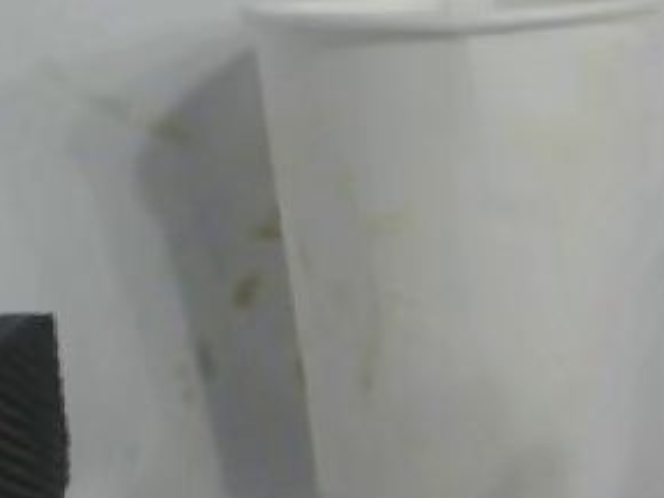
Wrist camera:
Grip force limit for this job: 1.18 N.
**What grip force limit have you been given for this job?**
The grip force limit is 1.18 N.

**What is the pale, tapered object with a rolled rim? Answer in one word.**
Cup

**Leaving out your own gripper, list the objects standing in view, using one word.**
Cup

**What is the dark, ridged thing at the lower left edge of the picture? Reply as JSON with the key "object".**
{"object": "gripper finger"}

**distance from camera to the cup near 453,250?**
The depth is 16.5 cm.

